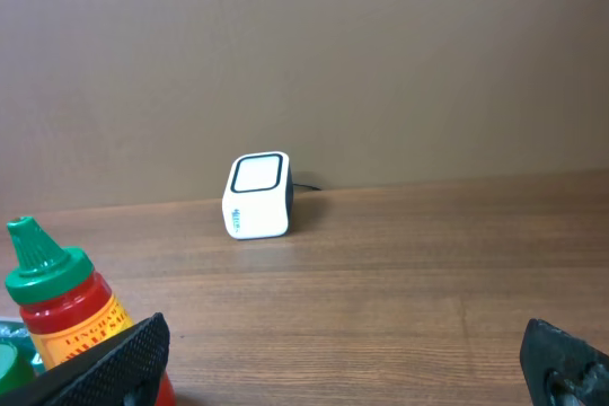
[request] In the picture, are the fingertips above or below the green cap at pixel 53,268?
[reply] below
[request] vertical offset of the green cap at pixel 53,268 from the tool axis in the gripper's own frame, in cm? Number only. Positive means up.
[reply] -4.9
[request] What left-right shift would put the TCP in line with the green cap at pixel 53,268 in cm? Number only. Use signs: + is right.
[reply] -16.6
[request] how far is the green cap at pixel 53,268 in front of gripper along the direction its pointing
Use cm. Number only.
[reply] 9.8
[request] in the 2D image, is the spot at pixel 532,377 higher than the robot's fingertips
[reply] no
